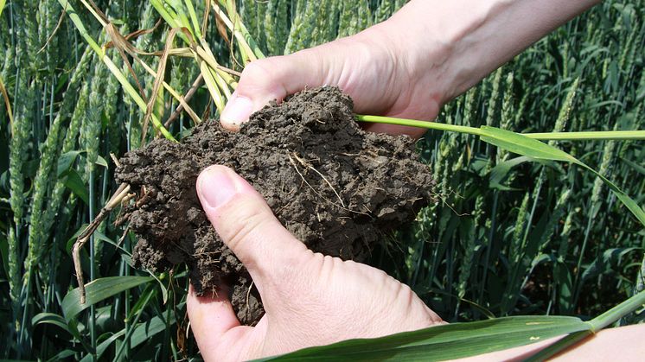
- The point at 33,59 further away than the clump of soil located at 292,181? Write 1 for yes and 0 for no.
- 1
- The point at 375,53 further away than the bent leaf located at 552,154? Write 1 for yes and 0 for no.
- 1
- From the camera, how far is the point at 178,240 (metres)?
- Looks like 0.508m.
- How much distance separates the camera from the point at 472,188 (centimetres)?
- Roughly 72.9cm.
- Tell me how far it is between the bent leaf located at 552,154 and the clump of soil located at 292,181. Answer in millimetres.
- Straight line: 130mm.
